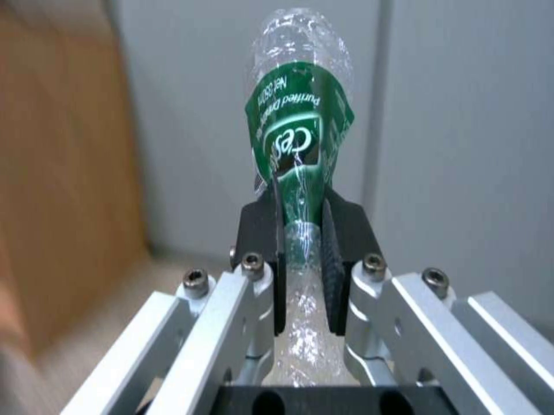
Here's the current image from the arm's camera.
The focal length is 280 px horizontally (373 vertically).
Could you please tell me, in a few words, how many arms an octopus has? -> Eight arms
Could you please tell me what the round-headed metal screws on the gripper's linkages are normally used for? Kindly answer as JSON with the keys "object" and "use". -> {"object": "screws", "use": "fastening parts together"}
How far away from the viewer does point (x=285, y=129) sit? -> The camera sees point (x=285, y=129) at a depth of 11.8 centimetres.
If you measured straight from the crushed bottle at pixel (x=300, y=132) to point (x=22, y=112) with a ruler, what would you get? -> The straight-line distance between the crushed bottle at pixel (x=300, y=132) and point (x=22, y=112) is 52.8 centimetres.
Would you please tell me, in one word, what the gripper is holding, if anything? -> Bottle
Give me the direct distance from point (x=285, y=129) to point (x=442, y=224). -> The actual distance between point (x=285, y=129) and point (x=442, y=224) is close to 51.8 centimetres.
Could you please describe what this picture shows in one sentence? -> A robotic gripper with black fingertips and silver metal linkages is squeezing a clear plastic bottle with a green label, with a grey surface and a brown wooden object blurred in the background.
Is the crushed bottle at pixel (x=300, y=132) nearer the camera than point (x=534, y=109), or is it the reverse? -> In this photo, of the crushed bottle at pixel (x=300, y=132) and point (x=534, y=109), the one closer to the camera is the crushed bottle at pixel (x=300, y=132).
